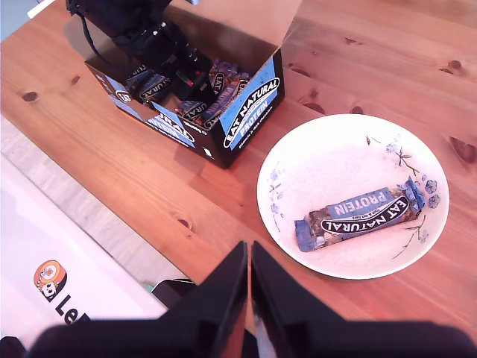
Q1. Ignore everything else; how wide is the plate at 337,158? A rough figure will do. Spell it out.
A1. nineteen centimetres

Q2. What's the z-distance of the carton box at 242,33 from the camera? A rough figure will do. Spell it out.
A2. forty-four centimetres

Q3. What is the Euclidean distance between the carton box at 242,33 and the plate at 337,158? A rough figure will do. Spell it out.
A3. twenty centimetres

